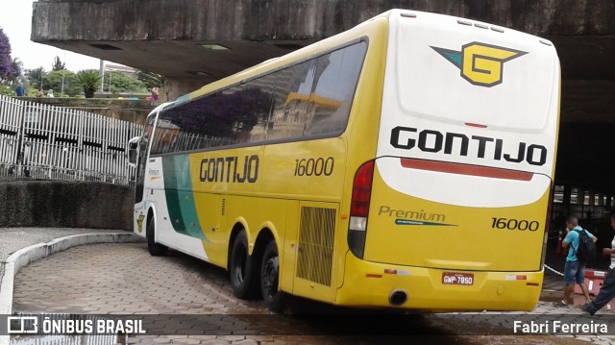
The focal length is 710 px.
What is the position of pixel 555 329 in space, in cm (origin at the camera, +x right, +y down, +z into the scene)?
(326, 205, 926)

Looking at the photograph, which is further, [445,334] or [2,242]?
[2,242]

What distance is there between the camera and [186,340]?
7.18 m

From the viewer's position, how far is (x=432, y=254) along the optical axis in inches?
275

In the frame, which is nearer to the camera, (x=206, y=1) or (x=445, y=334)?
(x=445, y=334)

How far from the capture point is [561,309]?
11070mm

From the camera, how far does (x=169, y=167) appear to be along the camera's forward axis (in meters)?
14.4

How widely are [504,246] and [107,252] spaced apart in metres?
10.4

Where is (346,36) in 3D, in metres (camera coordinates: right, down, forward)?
(0.44, -1.52, 7.93)

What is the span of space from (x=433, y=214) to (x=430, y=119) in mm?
945

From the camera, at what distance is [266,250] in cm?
913

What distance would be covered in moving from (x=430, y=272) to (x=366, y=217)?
0.85 metres

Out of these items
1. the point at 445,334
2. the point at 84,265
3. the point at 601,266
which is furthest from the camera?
the point at 601,266

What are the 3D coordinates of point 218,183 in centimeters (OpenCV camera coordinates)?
(-142, 17, 1130)

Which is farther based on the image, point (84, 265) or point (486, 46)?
point (84, 265)

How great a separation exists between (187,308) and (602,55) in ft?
37.1

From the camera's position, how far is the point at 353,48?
7.66 metres

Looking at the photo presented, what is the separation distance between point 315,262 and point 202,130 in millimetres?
5563

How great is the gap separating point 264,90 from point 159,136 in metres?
6.36

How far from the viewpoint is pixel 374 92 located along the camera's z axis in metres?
6.95

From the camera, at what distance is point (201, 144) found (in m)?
12.3

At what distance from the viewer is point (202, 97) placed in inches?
509

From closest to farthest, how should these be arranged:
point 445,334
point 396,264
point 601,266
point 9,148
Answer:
point 396,264 → point 445,334 → point 9,148 → point 601,266
